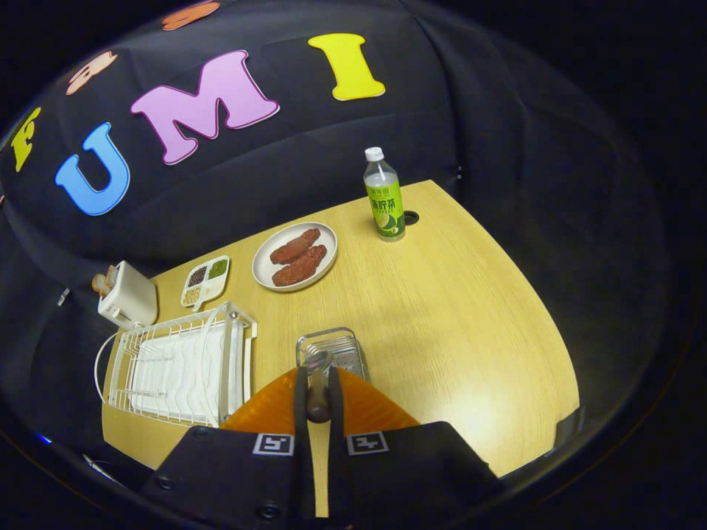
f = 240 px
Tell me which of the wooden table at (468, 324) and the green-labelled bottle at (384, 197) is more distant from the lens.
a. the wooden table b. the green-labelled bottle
b

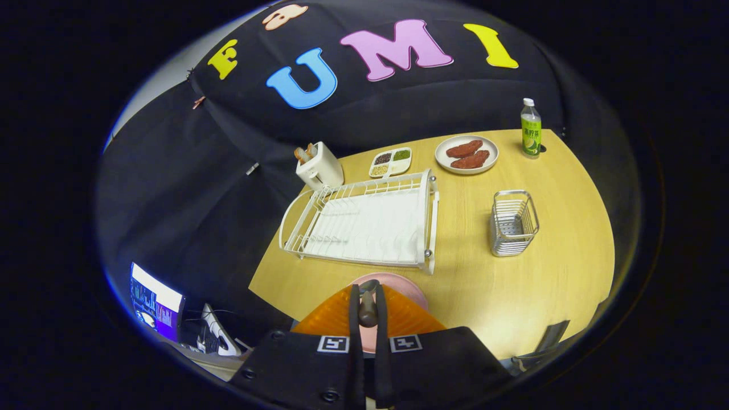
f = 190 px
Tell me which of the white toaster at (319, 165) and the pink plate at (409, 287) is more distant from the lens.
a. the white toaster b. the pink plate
a

